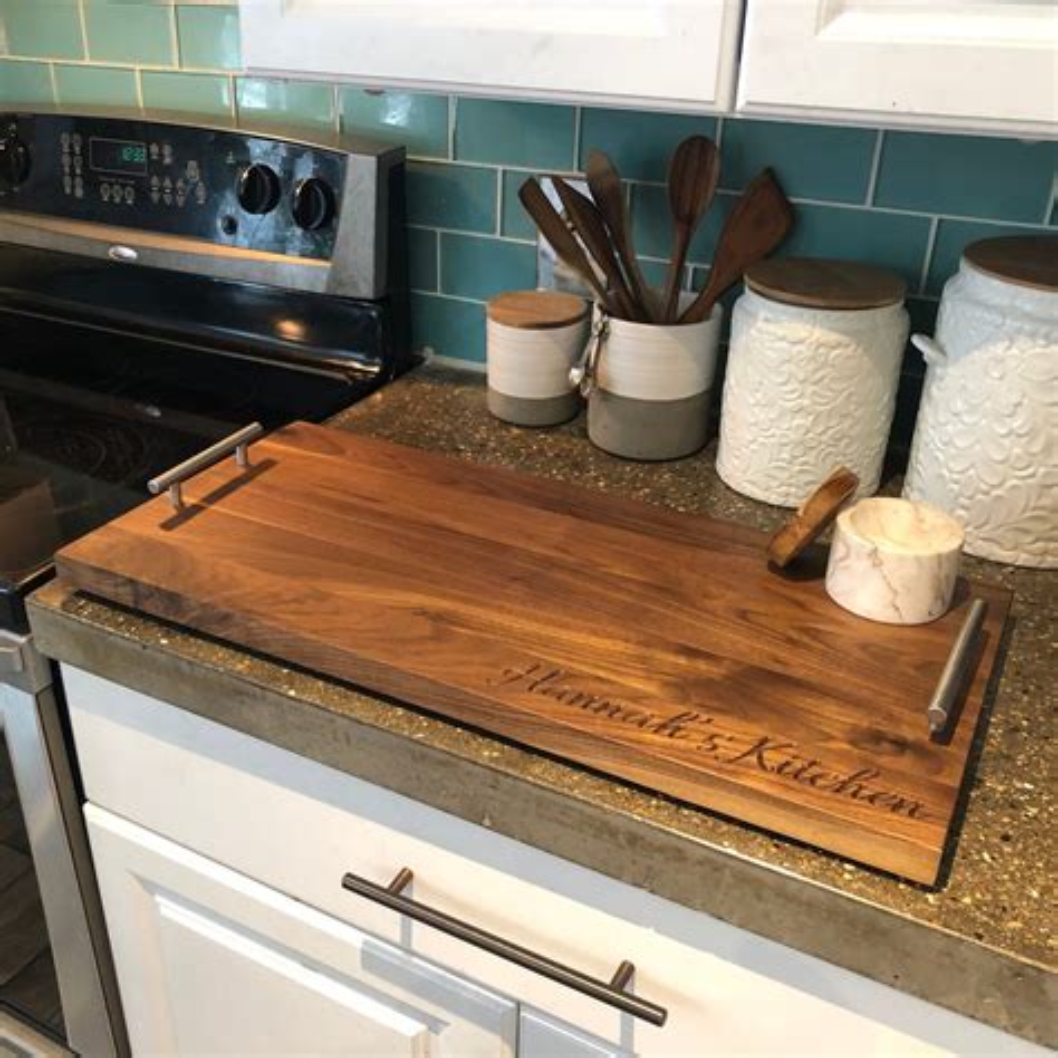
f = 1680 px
1. If you measured from the camera, would the wooden cooking utensil located at (688, 206) or the stainless bar cabinet pull located at (510, 949) be closer?
the stainless bar cabinet pull
2. The wooden noodle board located at (568, 632) is less than 2.9m from camera, true? (yes/no)
yes
3. What is the distance between the camera and the ceramic canister with wooden lid located at (811, 376)?
~1.35m
